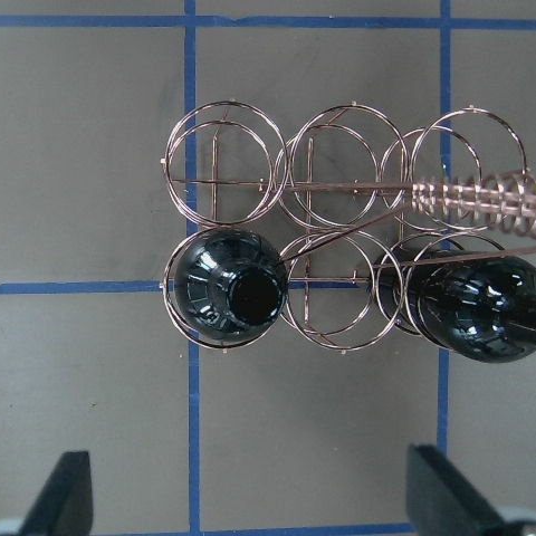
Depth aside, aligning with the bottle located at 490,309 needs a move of 156mm right and 20mm up.
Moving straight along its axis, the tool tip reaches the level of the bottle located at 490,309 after 148mm.
